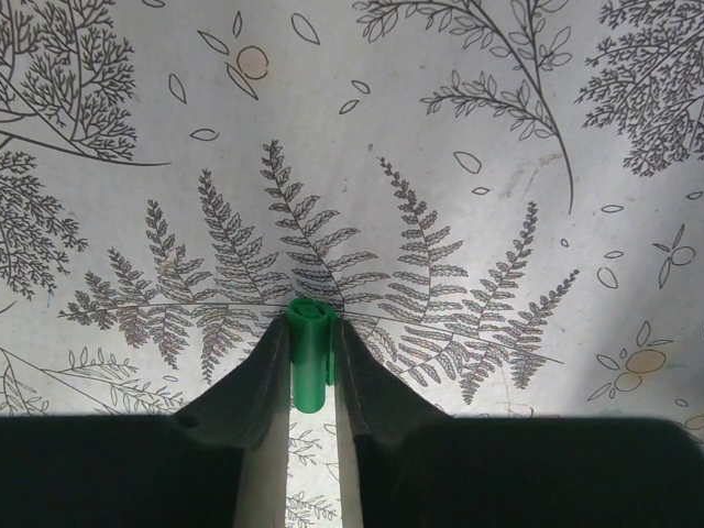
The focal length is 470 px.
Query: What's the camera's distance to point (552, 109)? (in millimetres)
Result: 117mm
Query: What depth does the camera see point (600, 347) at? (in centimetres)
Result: 15.9cm
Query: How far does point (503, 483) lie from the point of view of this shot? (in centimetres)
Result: 3.2cm
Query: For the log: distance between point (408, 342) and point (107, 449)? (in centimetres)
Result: 12.9cm
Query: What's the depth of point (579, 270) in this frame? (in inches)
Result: 5.6in
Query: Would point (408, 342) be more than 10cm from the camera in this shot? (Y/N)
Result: Y
